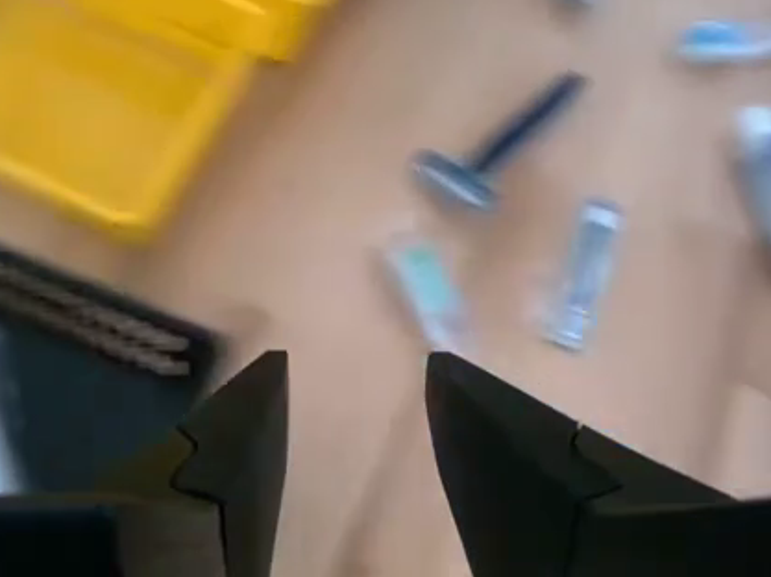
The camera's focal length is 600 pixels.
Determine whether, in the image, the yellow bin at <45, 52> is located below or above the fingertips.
above
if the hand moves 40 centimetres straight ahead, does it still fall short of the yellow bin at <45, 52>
no
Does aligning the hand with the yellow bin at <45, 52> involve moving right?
no
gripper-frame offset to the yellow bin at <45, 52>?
left by 14.0 centimetres, up by 6.0 centimetres, forward by 21.8 centimetres
